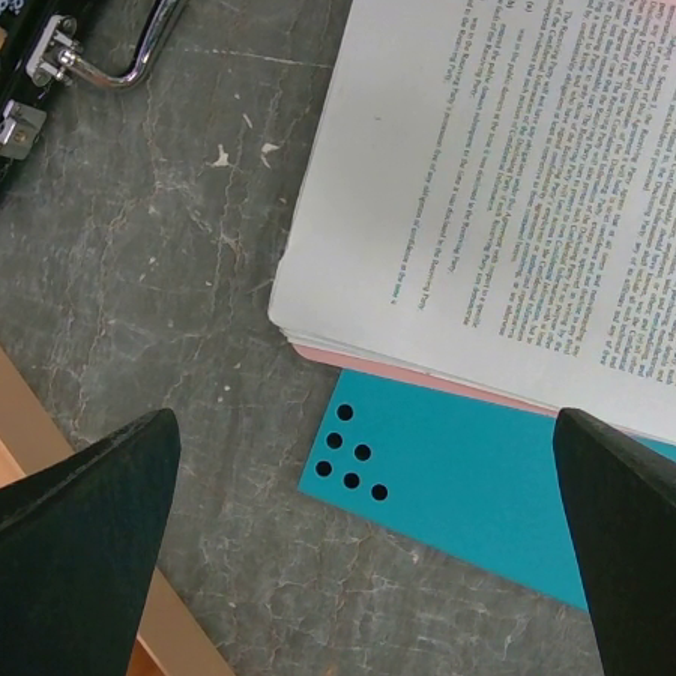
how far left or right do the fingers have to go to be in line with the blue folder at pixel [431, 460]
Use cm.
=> 3.0 cm right
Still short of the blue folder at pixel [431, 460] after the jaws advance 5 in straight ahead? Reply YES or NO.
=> NO
